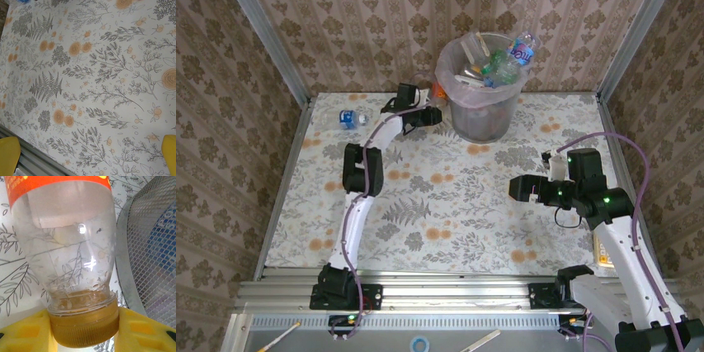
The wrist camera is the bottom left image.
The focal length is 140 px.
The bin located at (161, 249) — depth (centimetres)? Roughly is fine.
Maybe 10 cm.
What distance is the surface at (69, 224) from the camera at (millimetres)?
It's roughly 67 mm from the lens.
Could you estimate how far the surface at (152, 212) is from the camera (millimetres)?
The surface at (152, 212) sits about 112 mm away.
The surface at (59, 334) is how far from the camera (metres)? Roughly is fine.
I'd estimate 0.06 m.
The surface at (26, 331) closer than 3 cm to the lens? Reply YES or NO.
NO.
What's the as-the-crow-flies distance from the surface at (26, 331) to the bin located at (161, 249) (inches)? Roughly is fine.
Straight line: 4 in.
